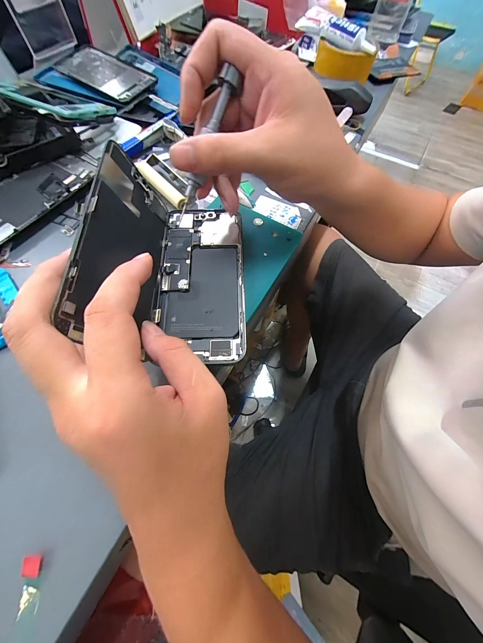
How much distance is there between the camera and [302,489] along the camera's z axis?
35.2 centimetres

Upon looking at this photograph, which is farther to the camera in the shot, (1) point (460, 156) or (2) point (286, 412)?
(1) point (460, 156)

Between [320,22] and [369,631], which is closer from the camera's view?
[369,631]

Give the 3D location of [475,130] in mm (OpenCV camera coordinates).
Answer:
(1637, -1337, 1643)

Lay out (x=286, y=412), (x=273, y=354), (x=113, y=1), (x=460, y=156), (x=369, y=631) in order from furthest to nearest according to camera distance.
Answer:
(x=460, y=156) > (x=273, y=354) > (x=286, y=412) > (x=113, y=1) > (x=369, y=631)

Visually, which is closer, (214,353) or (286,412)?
(214,353)

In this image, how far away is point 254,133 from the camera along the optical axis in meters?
0.159

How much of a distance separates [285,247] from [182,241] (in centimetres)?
10.2

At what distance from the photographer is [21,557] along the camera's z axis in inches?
5.81

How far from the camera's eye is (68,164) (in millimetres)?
283

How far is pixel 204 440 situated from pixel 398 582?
456 mm

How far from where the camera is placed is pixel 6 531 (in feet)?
0.503

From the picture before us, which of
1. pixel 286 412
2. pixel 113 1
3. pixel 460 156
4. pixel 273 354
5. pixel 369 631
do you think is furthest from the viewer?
pixel 460 156

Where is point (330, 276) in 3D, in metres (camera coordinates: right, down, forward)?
(0.204, -0.103, 0.540)

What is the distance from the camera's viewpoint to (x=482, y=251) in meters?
0.264

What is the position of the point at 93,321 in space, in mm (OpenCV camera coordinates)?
(-67, 0, 106)

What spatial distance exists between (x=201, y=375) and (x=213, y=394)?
0.045 ft

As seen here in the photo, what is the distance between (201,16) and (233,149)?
56.0 centimetres

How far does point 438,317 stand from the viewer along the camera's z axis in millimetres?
277

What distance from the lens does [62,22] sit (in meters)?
0.425

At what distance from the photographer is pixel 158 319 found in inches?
7.55

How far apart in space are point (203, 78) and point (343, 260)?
452mm

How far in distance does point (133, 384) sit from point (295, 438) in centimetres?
37.3
